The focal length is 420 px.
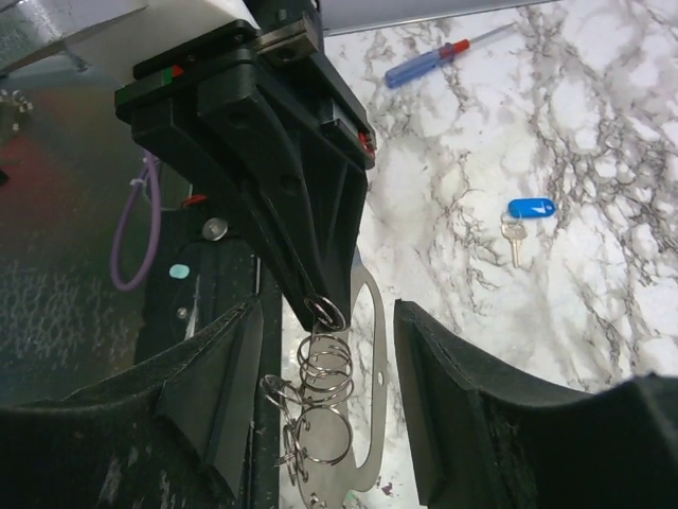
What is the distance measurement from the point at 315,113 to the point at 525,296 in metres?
0.312

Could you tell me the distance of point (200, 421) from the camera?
0.283 feet

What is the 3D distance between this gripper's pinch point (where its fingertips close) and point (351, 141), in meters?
0.078

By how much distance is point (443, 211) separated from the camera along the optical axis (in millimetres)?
452

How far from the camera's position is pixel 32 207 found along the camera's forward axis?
0.539 metres

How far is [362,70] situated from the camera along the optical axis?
0.568 metres

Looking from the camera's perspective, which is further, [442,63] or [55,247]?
[442,63]

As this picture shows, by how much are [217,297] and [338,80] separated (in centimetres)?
32.5

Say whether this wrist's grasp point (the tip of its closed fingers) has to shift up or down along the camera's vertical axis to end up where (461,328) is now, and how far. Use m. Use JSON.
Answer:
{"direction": "down", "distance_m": 0.047}

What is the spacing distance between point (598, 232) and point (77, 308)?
0.562m

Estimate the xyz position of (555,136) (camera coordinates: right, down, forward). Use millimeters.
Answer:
(246, -140, 475)

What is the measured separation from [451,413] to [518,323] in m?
0.350

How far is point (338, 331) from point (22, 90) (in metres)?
0.741

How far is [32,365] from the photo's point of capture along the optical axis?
0.437 metres

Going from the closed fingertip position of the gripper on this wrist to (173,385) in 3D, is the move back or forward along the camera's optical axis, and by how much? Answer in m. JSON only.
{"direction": "back", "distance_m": 0.073}

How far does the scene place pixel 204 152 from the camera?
148mm

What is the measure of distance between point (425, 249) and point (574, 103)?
26.6 cm

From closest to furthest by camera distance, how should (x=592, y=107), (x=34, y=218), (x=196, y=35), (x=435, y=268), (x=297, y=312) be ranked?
(x=196, y=35), (x=297, y=312), (x=435, y=268), (x=592, y=107), (x=34, y=218)

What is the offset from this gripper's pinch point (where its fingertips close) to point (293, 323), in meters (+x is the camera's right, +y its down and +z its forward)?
(-0.043, 0.048, 0.271)

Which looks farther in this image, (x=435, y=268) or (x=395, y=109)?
(x=395, y=109)

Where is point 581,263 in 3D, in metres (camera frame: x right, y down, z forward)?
(0.234, 0.006, 0.404)

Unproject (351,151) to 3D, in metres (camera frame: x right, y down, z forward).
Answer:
(0.004, -0.049, 0.190)

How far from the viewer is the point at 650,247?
402mm

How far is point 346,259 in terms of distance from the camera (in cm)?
20.6

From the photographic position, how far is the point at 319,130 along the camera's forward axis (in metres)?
0.168

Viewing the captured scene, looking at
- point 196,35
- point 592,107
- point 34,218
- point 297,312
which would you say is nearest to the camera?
point 196,35

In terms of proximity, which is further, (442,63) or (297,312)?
(442,63)
